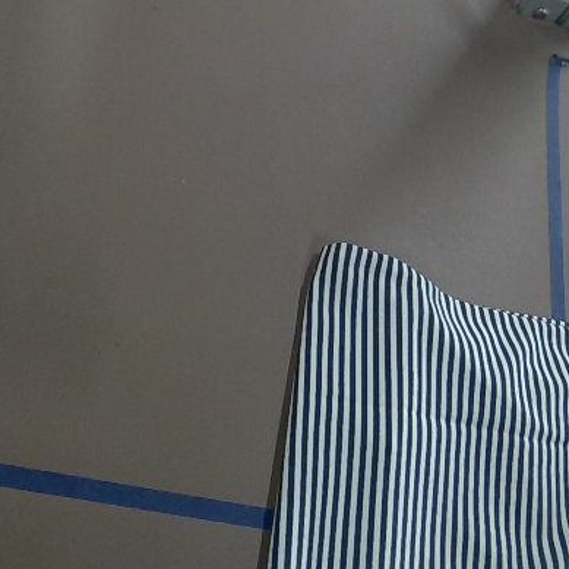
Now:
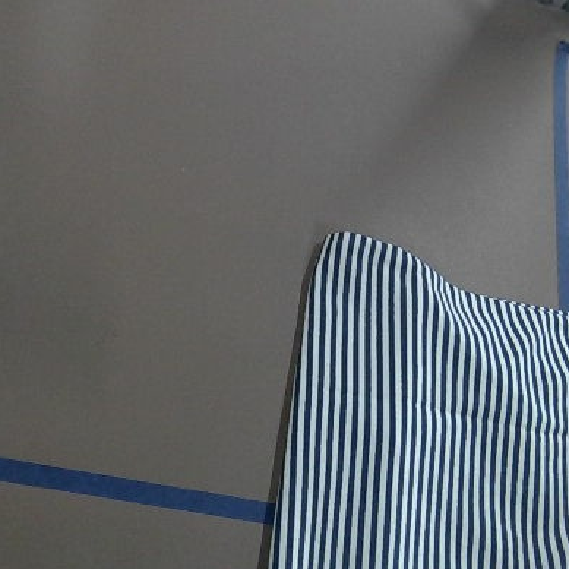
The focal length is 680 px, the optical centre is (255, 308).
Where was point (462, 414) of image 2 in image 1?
[457, 422]
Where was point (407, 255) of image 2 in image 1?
[402, 265]
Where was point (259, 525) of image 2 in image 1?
[258, 531]
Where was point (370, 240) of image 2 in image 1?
[367, 251]
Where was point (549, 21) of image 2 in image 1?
[541, 35]
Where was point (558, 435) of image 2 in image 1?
[550, 442]
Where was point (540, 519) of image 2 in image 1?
[533, 525]
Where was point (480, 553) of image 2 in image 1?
[475, 558]
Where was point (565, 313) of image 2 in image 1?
[558, 322]
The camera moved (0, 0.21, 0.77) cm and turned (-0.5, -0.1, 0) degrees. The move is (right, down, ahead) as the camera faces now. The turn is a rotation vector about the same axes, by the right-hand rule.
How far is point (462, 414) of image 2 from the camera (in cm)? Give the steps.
Match in image 1: (457, 422)
Lens distortion: small
Without the rotation = (457, 422) rotated by (0.5, 0.1, 0) degrees = (458, 416)
Parallax in x = 458 - 462 = -4 px, too small to triangulate
Depth: about 36.6 cm
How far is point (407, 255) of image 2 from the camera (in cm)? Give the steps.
Match in image 1: (402, 265)
Lens distortion: small
Without the rotation = (402, 265) rotated by (0.5, 0.1, 0) degrees = (403, 259)
Parallax in x = 403 - 407 = -4 px, too small to triangulate
Depth: about 38.6 cm
